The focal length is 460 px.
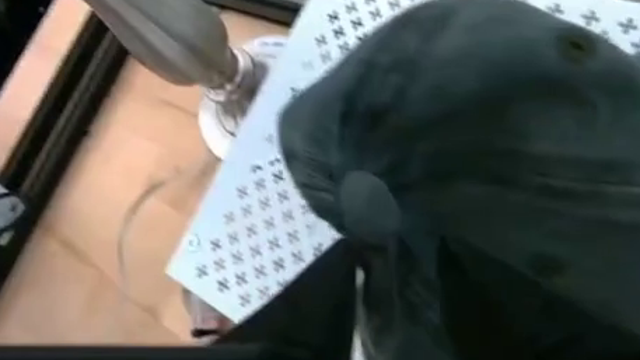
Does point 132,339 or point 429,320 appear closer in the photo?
point 429,320

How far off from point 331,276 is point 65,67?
1.863 feet

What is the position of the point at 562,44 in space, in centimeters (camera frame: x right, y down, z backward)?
(6.4, -3.6, -11.4)

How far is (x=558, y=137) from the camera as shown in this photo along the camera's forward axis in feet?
0.364

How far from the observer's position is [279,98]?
25.6cm

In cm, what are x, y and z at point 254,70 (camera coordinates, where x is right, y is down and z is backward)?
(-5.0, -8.5, -35.6)

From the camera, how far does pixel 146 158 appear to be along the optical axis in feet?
1.588

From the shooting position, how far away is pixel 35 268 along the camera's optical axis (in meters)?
0.504

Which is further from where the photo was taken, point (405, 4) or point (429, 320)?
point (405, 4)

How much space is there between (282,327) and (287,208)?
0.171 meters

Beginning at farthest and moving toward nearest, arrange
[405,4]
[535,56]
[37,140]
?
[37,140], [405,4], [535,56]

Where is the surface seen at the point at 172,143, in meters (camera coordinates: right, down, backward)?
(-0.149, -0.037, -0.474)

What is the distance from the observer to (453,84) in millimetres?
113

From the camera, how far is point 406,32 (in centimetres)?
12.1

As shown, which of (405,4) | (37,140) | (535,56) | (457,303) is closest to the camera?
(457,303)

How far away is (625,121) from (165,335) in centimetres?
40.5

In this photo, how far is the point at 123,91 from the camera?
1.718ft

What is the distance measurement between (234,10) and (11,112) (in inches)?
12.74

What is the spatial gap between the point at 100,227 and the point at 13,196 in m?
0.115

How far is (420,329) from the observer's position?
0.101m

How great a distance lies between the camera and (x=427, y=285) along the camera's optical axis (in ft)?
0.335

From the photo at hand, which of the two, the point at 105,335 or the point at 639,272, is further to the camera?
the point at 105,335

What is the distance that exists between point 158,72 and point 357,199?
24.4cm
